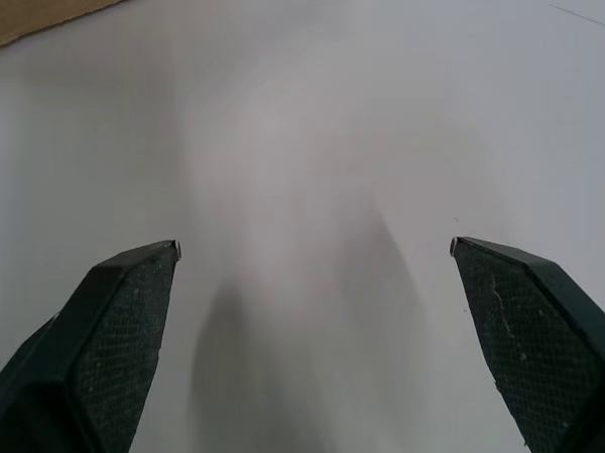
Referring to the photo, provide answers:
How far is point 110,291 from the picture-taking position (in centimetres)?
6.7

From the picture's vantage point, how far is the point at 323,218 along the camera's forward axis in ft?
0.462

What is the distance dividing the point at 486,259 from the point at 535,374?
0.025 meters

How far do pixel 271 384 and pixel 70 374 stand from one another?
64 mm

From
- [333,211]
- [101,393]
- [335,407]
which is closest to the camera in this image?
[101,393]

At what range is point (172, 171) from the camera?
0.480ft

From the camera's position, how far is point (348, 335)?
0.118m

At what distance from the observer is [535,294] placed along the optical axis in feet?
0.222

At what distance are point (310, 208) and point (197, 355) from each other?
62 mm

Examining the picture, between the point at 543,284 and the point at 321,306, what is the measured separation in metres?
0.067

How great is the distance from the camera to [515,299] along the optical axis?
73mm

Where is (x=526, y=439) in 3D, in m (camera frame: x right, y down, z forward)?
(0.040, 0.038, 0.070)

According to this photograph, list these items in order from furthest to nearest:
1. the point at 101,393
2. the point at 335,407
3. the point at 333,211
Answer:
the point at 333,211, the point at 335,407, the point at 101,393

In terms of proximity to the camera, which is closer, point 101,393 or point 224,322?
point 101,393

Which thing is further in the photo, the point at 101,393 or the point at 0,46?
the point at 0,46

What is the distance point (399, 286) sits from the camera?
5.01 inches

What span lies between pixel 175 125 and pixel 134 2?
0.098 metres

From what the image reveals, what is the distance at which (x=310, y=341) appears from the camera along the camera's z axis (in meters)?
0.116

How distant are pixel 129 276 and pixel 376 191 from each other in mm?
99

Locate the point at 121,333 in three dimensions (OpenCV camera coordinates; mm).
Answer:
(-31, 18, 68)

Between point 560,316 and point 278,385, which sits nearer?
point 560,316

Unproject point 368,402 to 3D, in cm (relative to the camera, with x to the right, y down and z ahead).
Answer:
(1.8, 4.8, 10.8)

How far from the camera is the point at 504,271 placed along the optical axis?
77 millimetres
